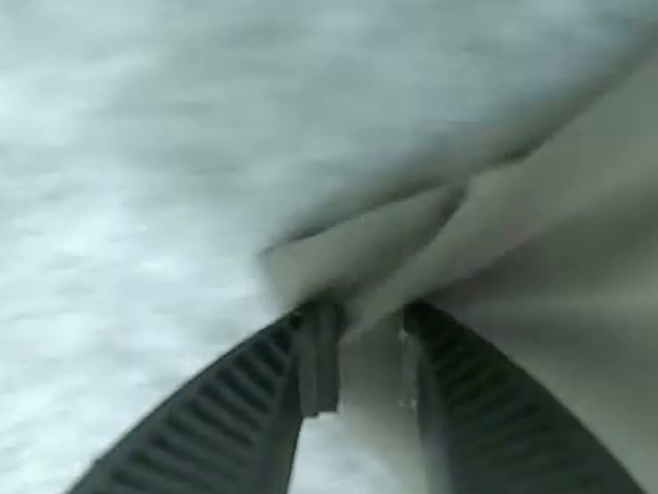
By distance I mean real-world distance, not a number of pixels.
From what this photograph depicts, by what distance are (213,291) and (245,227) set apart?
14 millimetres

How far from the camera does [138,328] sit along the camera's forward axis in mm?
130

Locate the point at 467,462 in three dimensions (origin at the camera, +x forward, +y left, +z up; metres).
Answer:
(0.093, -0.017, -0.027)

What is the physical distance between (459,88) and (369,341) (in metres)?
0.045

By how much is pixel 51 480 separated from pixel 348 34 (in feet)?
0.353

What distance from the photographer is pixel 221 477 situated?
9.3 cm

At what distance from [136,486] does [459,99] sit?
69 mm

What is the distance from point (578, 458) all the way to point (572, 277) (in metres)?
0.040

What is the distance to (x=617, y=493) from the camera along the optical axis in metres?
0.086

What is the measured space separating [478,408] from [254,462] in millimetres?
32

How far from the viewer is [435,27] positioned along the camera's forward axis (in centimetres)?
10.3

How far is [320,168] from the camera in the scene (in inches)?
4.52

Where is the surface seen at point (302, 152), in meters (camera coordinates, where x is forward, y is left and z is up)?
(0.113, 0.004, 0.015)

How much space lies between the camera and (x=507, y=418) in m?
0.101

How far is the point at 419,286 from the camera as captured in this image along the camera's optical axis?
0.407ft

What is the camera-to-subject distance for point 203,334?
132 mm

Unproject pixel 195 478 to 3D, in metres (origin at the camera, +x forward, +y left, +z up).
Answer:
(0.093, 0.016, -0.028)

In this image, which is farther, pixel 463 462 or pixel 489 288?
pixel 489 288

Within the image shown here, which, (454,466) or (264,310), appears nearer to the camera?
(454,466)

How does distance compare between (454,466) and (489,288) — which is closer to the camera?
(454,466)

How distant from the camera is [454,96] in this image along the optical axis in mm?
109
